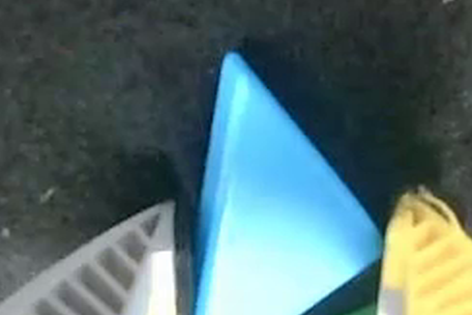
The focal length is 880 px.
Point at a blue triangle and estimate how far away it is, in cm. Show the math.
Pixel: (283, 234)
Edges: (200, 220), (380, 249)
Apparent size = sqrt((380 - 200)^2 + (249 - 220)^2) = 182 px
Actual size: about 2.3 cm
Depth = focal length * actual size / apparent size = 880 * 2.3 / 182 = 11.1 cm
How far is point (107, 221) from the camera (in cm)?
11.4
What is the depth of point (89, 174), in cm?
11.1
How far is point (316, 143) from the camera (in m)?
0.114
